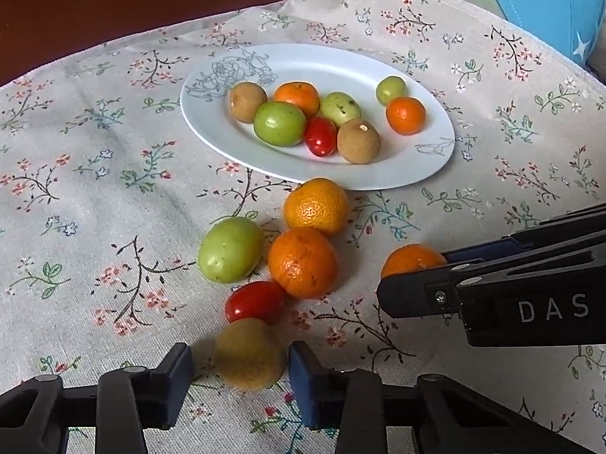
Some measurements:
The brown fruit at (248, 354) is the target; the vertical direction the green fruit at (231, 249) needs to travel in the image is down.
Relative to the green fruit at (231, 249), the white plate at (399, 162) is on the right in the image.
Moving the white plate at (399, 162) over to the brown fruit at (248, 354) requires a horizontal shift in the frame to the left.
